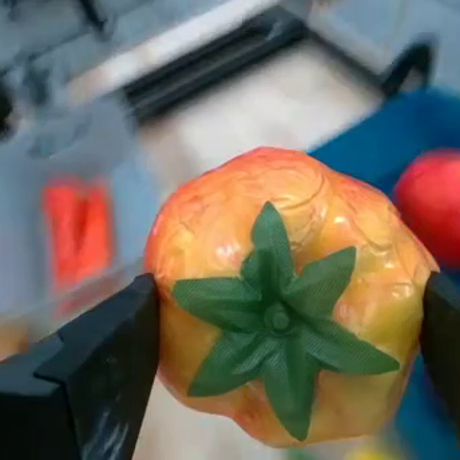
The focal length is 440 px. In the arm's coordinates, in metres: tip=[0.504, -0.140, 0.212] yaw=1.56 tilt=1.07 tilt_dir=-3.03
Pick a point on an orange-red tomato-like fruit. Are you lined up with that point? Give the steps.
Orange-red tomato-like fruit: pixel (281, 300)
Spot straight below the gripper: (291, 296)
Offset right in the image ≈ -0.001 m
Offset up in the image ≈ -0.008 m
Image right, in the arm's axes = (cos(yaw), sin(yaw)) = (cos(1.56), sin(1.56)) = (0.011, 1.000)
Image up, in the arm's axes = (-sin(yaw), cos(yaw)) = (-1.000, 0.011)
Move = offset right × image right + offset up × image up = -0.001 × (0.011, 1.000) + (-0.008) × (-1.000, 0.011) = (0.008, -0.001) m
New position = tip + move = (0.504, -0.140) + (0.008, -0.001) = (0.512, -0.141) m
Length of the move = √(0.008² + (-0.001)²) = 0.008 m
Lined up (within 0.02 m)? 0.008 < 0.02, so yes
